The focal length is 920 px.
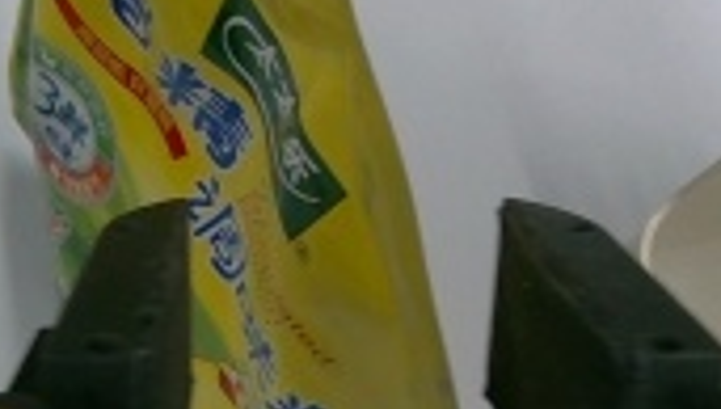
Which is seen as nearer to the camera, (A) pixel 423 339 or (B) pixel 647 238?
(A) pixel 423 339

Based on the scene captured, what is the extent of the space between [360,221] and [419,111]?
8.14 inches

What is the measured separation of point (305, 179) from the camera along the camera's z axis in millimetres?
126

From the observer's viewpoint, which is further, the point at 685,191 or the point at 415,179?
the point at 415,179

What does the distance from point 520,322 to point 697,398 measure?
22mm

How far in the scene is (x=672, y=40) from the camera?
36.6 centimetres

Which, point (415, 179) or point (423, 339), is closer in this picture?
point (423, 339)

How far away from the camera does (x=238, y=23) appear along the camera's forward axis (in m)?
0.12

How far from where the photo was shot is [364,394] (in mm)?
137

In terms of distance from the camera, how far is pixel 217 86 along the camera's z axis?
134 mm

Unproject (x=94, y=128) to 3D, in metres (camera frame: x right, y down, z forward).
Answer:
(-0.048, -0.014, 0.163)

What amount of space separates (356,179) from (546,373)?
43mm

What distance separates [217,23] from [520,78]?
0.750 feet

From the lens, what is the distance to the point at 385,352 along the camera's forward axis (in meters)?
0.13

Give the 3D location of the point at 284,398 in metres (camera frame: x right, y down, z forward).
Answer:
(-0.013, 0.033, 0.155)

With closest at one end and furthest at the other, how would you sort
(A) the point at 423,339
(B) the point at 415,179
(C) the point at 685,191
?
(A) the point at 423,339 → (C) the point at 685,191 → (B) the point at 415,179

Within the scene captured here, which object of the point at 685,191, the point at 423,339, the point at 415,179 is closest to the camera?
the point at 423,339

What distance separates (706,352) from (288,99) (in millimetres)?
67

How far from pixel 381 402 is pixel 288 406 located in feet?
0.09

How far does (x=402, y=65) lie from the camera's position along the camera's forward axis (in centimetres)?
33.2

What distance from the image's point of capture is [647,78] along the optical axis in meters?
0.36

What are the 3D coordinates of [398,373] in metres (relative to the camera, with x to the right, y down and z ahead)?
(0.005, 0.024, 0.129)

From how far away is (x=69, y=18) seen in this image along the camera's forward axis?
0.15 meters
